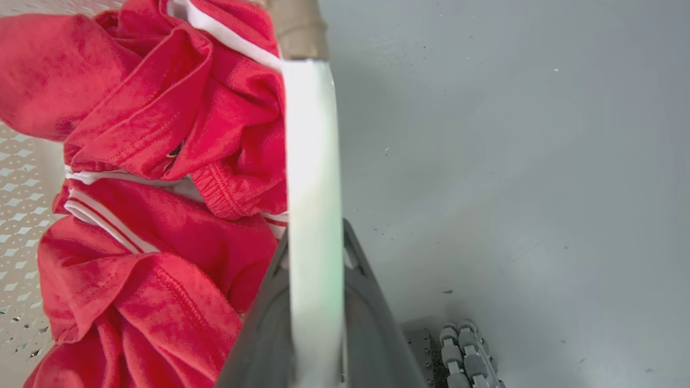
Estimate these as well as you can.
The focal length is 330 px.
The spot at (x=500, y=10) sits 36.0 centimeters from the camera.
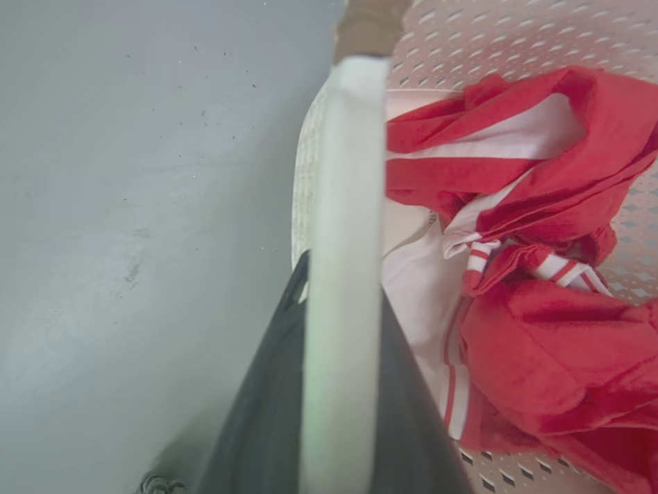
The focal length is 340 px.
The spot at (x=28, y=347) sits 36.4 centimeters from the camera.
